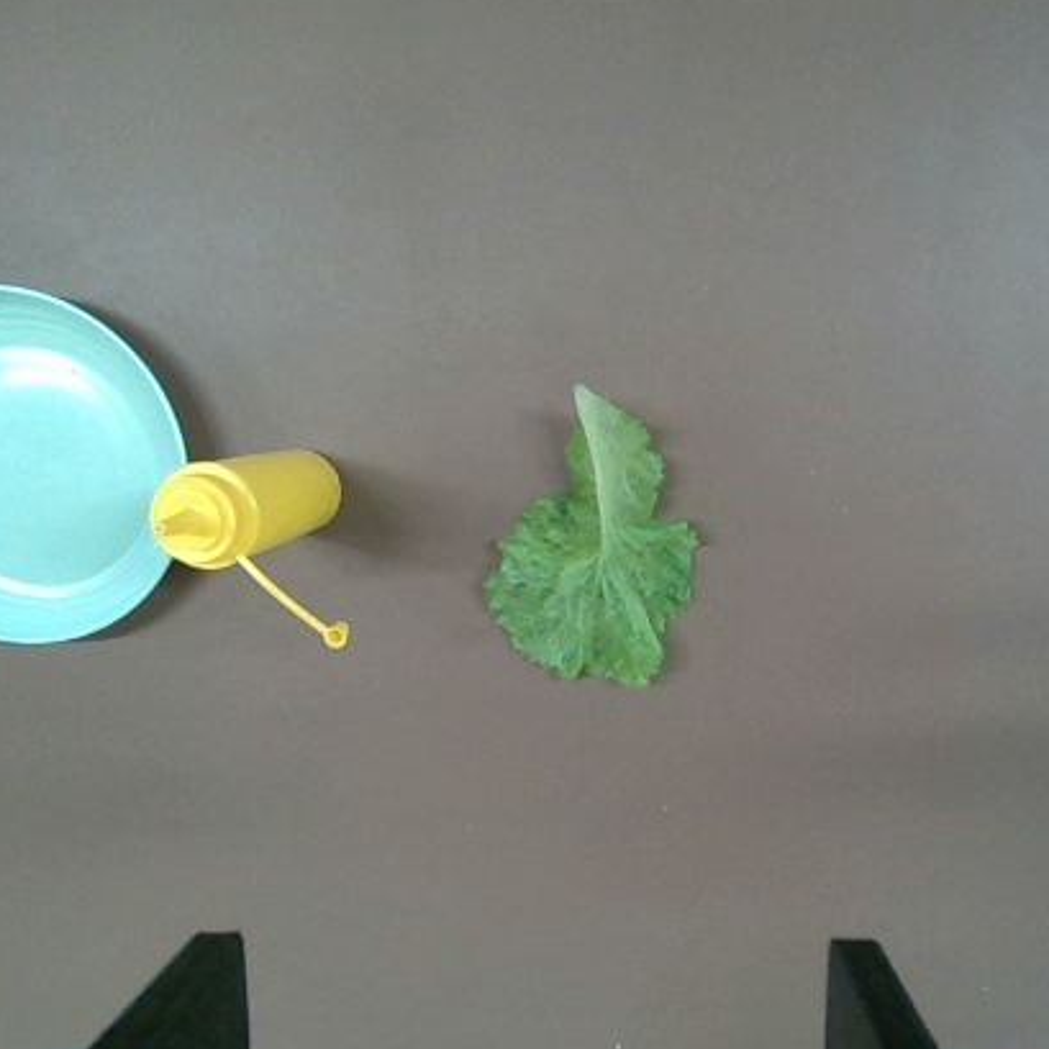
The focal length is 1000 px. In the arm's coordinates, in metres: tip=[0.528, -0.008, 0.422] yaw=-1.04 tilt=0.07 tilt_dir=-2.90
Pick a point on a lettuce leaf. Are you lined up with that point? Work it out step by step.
Lettuce leaf: at (586, 591)
Where the gripper would land: (599, 577)
Offset right in the picture ≈ -0.007 m
Offset up in the picture ≈ -0.008 m
Picture right, in the arm's axes = (cos(yaw), sin(yaw)) = (cos(-1.04), sin(-1.04)) = (0.506, -0.862)
Picture up, in the arm's axes = (-sin(yaw), cos(yaw)) = (0.862, 0.506)
Move = offset right × picture right + offset up × picture up = -0.007 × (0.506, -0.862) + (-0.008) × (0.862, 0.506) = (-0.010, 0.002) m
Target = tip + move = (0.528, -0.008) + (-0.010, 0.002) = (0.518, -0.006) m
Distance to move = √((-0.010)² + 0.002²) = 0.010 m
Lined up (within 0.02 m)? 0.010 < 0.02, so yes
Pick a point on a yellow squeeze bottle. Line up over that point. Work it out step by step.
Yellow squeeze bottle: at (221, 514)
Where the gripper would land: (599, 577)
Offset right in the picture ≈ -0.160 m
Offset up in the picture ≈ 0.050 m
Picture right, in the arm's axes = (cos(yaw), sin(yaw)) = (cos(-1.04), sin(-1.04)) = (0.506, -0.862)
Picture up, in the arm's axes = (-sin(yaw), cos(yaw)) = (0.862, 0.506)
Move = offset right × picture right + offset up × picture up = -0.160 × (0.506, -0.862) + 0.050 × (0.862, 0.506) = (-0.038, 0.163) m
Target = tip + move = (0.528, -0.008) + (-0.038, 0.163) = (0.490, 0.155) m
Distance to move = √((-0.038)² + 0.163²) = 0.167 m
Already lined up (within 0.02 m)? 0.167 ≥ 0.02, so no
